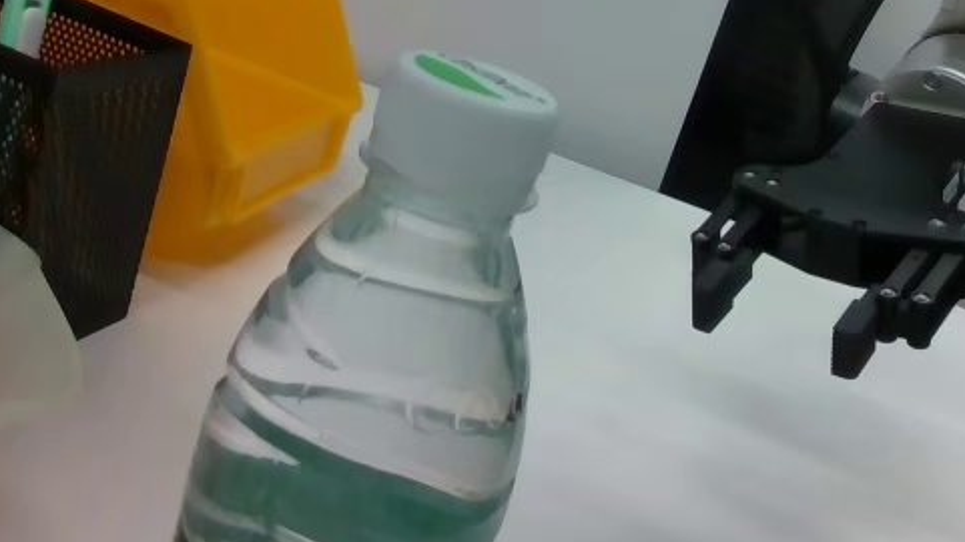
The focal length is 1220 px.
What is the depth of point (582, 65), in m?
0.880
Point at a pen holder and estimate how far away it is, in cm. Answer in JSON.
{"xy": [53, 139], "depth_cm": 37.7}
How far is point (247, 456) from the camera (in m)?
0.212
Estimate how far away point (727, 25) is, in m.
2.280
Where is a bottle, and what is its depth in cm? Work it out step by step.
Location: (352, 472)
Edge pixels: (246, 324), (527, 393)
Apparent size = sqrt((527 - 246)^2 + (393 - 324)^2) = 289 px
True size: about 5.3 cm
Depth = focal length * true size / apparent size = 1220 * 5.3 / 289 = 22.4 cm
